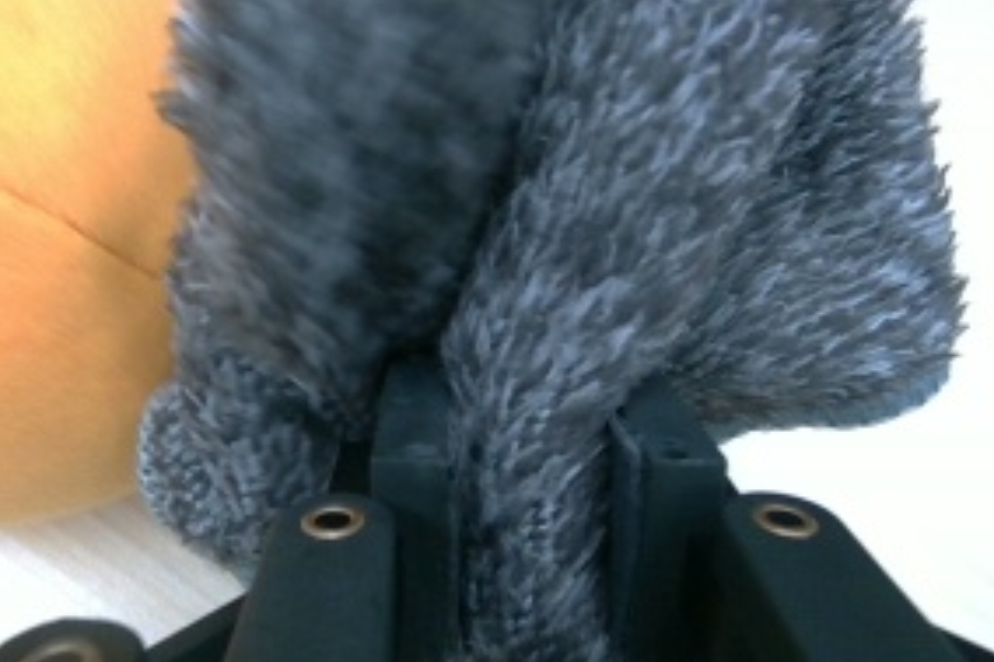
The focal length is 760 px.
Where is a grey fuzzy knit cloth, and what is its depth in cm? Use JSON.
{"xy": [547, 194], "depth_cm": 7.8}
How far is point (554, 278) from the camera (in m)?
0.08
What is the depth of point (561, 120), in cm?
7.7
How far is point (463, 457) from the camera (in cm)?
8.2
